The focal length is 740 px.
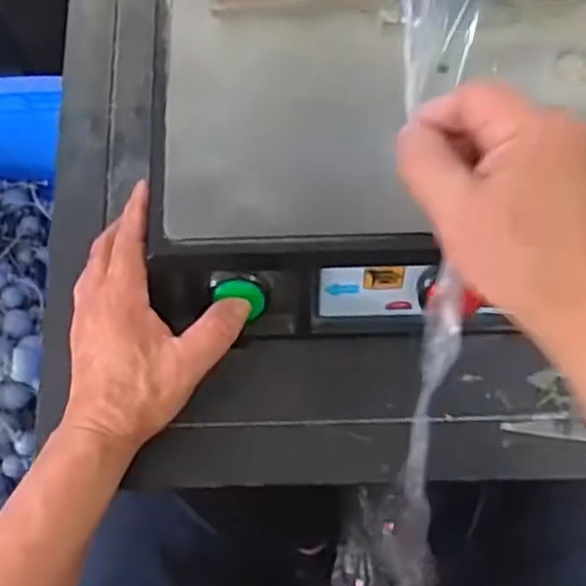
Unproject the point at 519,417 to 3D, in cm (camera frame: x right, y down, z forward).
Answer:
(14.9, 8.2, 49.9)

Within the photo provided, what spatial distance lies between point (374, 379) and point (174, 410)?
0.473ft

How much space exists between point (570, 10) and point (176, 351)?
345mm

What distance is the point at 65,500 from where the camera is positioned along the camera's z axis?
1.375 feet

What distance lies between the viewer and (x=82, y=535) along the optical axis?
1.381ft

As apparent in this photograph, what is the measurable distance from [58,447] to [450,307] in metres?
0.249

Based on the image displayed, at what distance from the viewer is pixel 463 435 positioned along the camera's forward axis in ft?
1.663

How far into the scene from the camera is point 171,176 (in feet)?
1.520

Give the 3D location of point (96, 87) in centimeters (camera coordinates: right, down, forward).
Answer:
(-15.5, -16.2, 57.1)

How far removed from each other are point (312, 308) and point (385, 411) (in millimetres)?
88

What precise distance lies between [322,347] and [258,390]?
53mm

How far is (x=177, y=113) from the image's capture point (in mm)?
475

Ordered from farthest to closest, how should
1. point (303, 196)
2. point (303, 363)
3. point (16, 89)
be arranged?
point (16, 89) > point (303, 363) > point (303, 196)

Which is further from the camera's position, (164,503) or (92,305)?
(164,503)

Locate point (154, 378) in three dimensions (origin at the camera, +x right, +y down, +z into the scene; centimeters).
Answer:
(-8.3, 5.1, 44.0)

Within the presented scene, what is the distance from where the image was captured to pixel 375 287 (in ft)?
1.596

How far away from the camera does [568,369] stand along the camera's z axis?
1.062ft

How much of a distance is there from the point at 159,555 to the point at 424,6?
0.391 meters

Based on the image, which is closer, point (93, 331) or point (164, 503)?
point (93, 331)

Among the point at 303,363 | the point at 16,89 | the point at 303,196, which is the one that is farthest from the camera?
the point at 16,89

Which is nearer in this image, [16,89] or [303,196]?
[303,196]

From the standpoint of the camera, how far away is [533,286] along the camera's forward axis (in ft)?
1.028

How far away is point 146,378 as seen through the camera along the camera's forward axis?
44.1 cm
